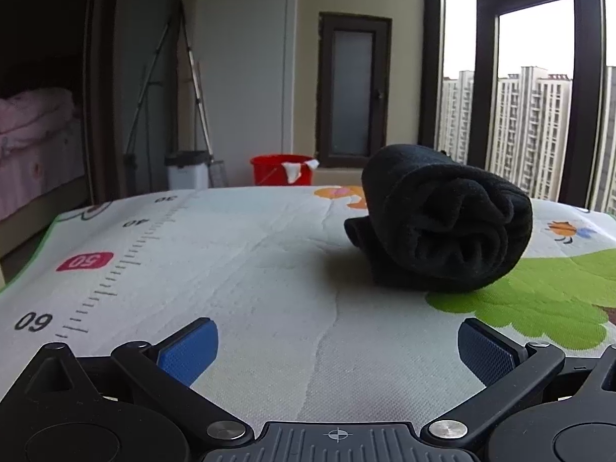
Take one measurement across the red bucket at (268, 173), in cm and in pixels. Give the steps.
True span ≈ 30.3 cm
Edges: (253, 170), (311, 170)
Span in pixels = 311 - 253 = 58 px
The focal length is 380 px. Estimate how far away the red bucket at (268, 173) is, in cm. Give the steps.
Depth = focal length * true span / span in pixels = 380 * 30.3 / 58 = 198.5 cm
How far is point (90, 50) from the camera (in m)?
1.069
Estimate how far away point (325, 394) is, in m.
0.183
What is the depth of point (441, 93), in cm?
215.7
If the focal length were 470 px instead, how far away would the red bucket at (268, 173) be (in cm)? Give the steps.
Depth = focal length * true span / span in pixels = 470 * 30.3 / 58 = 245.5 cm
